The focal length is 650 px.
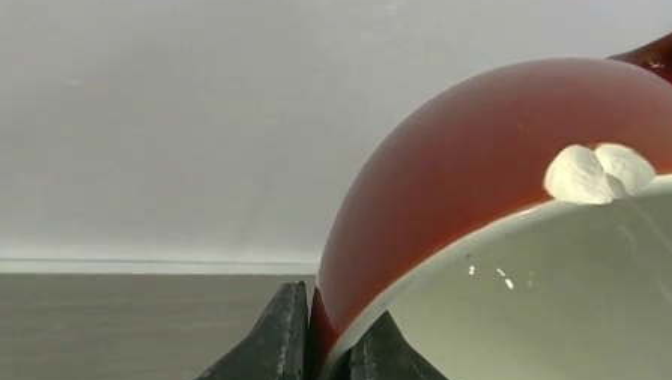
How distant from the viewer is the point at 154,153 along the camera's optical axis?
2.265ft

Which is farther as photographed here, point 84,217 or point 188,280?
point 188,280

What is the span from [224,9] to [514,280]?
51.1 centimetres

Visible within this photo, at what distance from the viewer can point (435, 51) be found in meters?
0.73

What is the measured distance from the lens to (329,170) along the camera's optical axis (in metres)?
0.80

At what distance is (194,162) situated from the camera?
71.8 cm

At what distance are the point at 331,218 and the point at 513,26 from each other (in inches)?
12.81

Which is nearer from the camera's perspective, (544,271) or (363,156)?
(544,271)

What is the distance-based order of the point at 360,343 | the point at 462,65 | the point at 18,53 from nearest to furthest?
the point at 360,343 < the point at 18,53 < the point at 462,65

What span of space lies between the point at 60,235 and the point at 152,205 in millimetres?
105

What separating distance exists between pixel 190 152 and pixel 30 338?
0.831 ft

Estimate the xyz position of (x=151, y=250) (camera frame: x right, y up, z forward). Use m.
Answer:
(-0.224, -0.073, 0.784)

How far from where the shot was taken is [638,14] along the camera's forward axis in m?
0.79

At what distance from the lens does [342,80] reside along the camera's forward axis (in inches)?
27.98

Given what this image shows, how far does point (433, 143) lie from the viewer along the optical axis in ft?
0.37

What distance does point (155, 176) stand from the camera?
710 millimetres

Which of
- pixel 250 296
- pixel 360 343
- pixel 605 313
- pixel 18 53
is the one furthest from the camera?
pixel 250 296

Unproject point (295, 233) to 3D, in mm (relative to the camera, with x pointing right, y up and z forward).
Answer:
(-53, -58, 854)

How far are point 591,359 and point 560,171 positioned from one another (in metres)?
0.08

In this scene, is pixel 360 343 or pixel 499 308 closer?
pixel 360 343

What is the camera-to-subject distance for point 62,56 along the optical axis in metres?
0.58

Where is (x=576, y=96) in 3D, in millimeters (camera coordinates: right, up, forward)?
(40, 15, 108)

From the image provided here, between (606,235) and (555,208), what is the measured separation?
6.3cm
